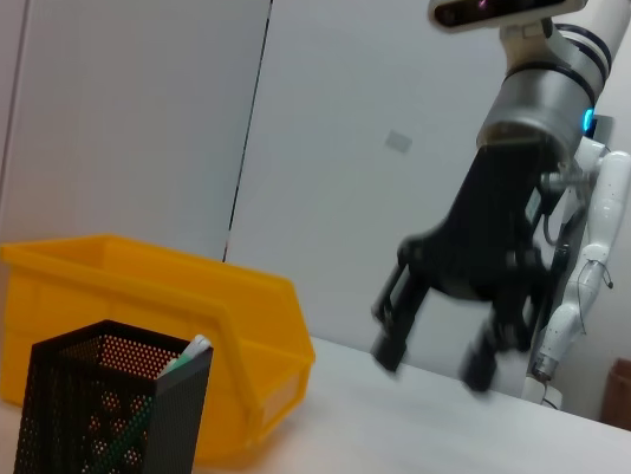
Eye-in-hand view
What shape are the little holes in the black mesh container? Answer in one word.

Round

I wonder if pixel (213, 365) is further away from the camera than pixel (594, 376). (yes/no)

no

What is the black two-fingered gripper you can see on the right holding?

Nothing, it's empty

Tell me how far into the scene pixel (60, 225) sits, measured from the camera.

about 0.627 m

From the camera, how far is the pen holder at (105, 430)?

about 0.354 m

How much more distant than pixel (66, 50) is pixel (592, 164)?

about 1.709 m

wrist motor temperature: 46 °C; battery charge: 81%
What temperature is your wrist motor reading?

My wrist motor is reading 46 °C.

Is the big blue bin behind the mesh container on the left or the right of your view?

On the left, but it's yellow, not blue

